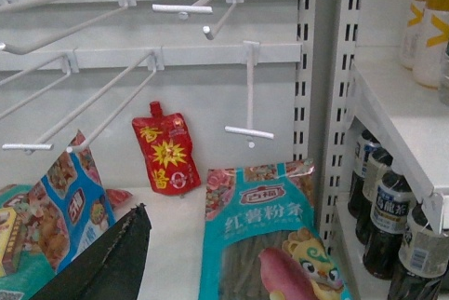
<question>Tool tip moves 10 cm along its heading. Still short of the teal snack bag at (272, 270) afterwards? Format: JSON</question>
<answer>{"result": true}</answer>
